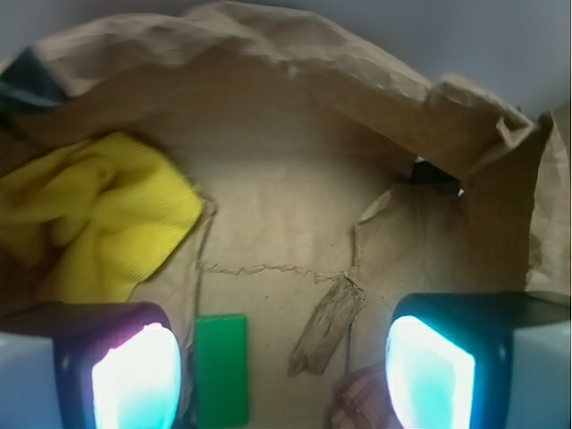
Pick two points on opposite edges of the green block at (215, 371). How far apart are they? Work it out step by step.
Real size ≈ 2.8 cm
Edge pixels: (196, 372), (247, 370)
Size in pixels = √((247 - 196)² + (372 - 370)²) = 51 px
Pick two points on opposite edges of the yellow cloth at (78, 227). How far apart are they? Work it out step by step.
Real size ≈ 9.7 cm
Edge pixels: (27, 266), (168, 161)
Size in pixels = √((168 - 27)² + (266 - 161)²) = 176 px
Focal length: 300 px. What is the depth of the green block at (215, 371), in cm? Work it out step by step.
Depth = focal length × real size / size in pixels = 300 × 2.8 / 51 = 16.5 cm
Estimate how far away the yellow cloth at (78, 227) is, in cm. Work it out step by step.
Depth = focal length × real size / size in pixels = 300 × 9.7 / 176 = 16.5 cm
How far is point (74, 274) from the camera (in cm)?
15.3
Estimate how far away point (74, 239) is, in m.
0.15
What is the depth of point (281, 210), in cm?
19.5
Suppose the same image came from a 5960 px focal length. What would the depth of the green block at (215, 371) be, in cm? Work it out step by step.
Depth = focal length × real size / size in pixels = 5960 × 2.8 / 51 = 327.2 cm
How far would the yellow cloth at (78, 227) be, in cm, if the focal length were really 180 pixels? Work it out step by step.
Depth = focal length × real size / size in pixels = 180 × 9.7 / 176 = 9.9 cm
